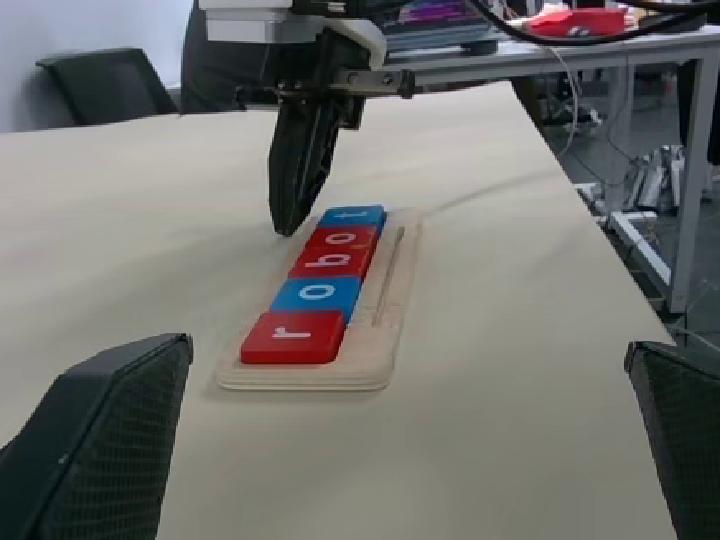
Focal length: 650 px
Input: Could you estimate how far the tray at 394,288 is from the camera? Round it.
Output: 0.29 m
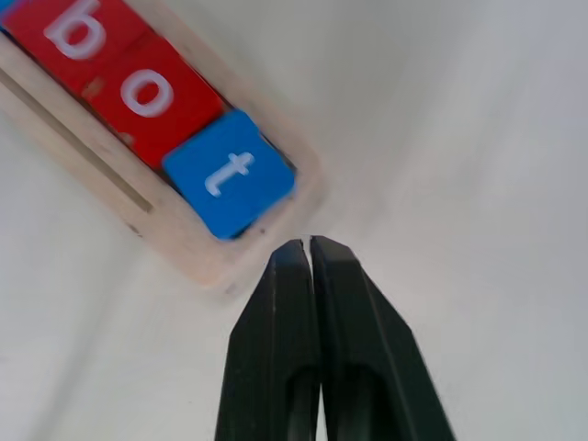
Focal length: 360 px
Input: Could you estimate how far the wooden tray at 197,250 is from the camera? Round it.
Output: 0.13 m
